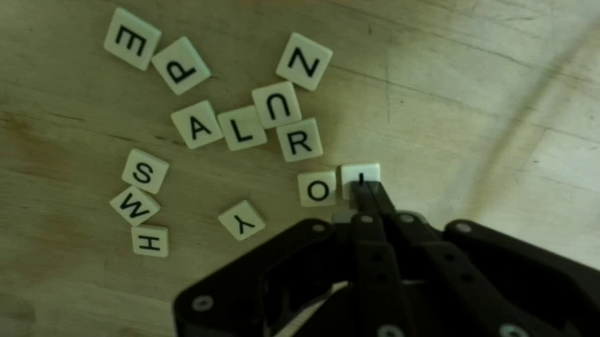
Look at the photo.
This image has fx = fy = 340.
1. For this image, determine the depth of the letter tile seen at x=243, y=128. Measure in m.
~0.159 metres
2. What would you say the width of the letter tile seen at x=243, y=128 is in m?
~0.018 metres
